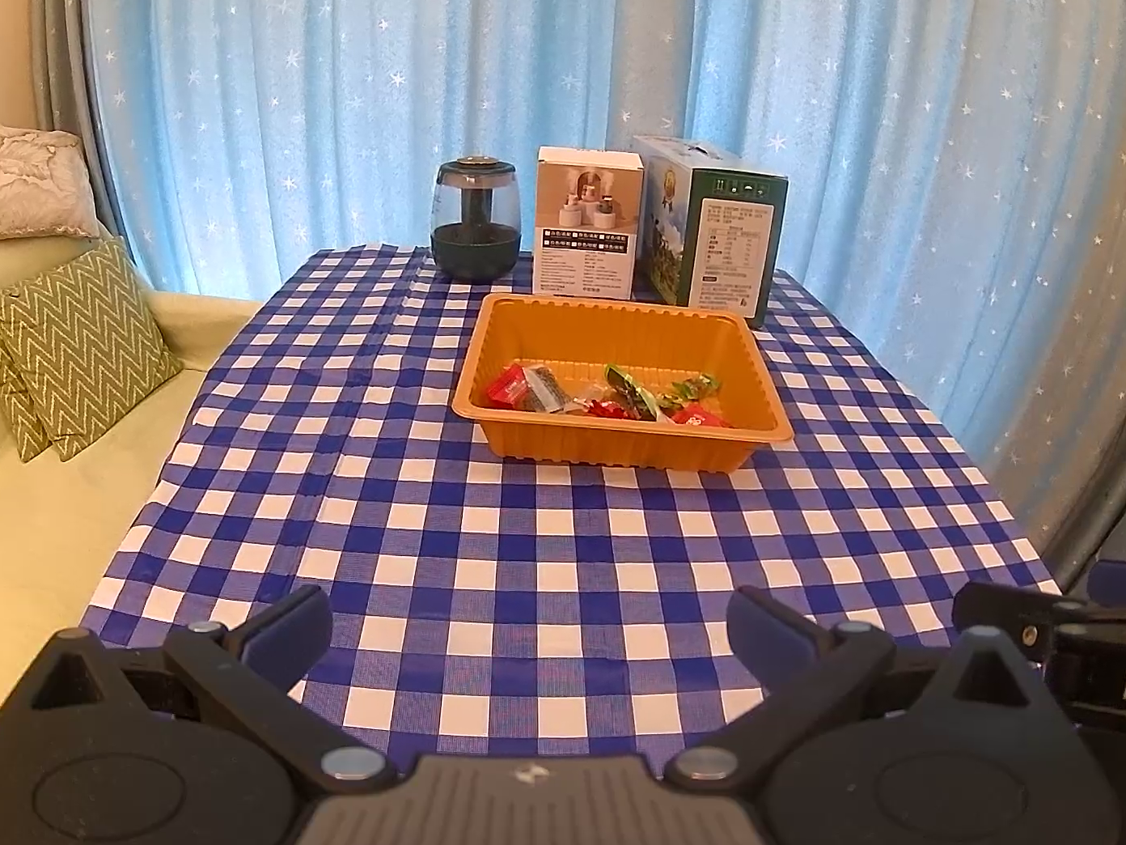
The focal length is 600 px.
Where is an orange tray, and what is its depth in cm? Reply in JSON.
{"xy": [662, 346], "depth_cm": 62.6}
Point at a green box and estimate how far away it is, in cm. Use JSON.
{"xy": [711, 214], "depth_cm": 64.9}
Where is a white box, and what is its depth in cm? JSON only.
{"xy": [586, 193], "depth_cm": 71.7}
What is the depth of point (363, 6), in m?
0.859
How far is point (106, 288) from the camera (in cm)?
106.0
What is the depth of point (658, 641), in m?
0.374
